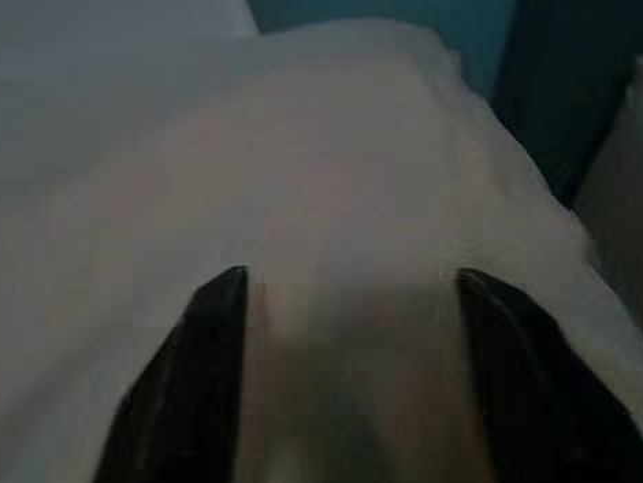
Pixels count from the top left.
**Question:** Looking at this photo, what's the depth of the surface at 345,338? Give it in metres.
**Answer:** I'd say 0.125 metres.

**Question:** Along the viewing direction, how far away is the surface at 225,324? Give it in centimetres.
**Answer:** It's 8.8 centimetres away.

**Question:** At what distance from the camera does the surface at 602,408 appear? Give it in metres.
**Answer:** I'd estimate 0.076 metres.

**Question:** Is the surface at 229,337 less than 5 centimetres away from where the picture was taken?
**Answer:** No.

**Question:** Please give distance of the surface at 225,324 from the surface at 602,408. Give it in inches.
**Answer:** Roughly 2.2 inches in a straight line.

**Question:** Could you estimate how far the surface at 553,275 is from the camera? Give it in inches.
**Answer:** That's 5.2 inches.

